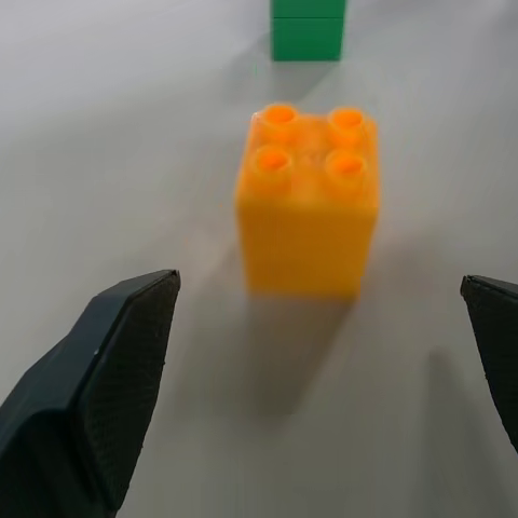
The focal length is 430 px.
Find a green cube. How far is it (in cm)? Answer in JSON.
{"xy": [308, 30], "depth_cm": 18.8}
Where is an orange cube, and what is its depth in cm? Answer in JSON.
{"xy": [310, 199], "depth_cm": 9.7}
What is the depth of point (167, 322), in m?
0.092
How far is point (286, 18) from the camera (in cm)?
18.4
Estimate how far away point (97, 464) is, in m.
0.060
